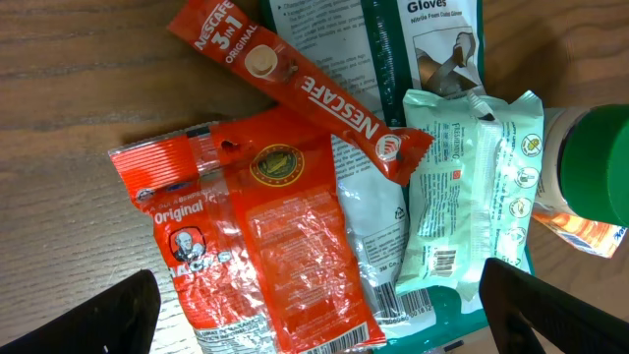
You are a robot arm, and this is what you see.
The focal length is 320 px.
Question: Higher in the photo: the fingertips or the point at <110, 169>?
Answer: The point at <110, 169>

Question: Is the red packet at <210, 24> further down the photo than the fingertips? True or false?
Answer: False

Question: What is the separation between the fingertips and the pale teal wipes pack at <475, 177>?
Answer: 13.5 cm

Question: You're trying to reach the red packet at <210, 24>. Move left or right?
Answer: Left

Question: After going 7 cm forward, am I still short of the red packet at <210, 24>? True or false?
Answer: True

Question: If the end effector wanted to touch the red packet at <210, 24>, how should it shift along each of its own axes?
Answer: Left: 5.3 cm; up: 7.4 cm; forward: 11.2 cm

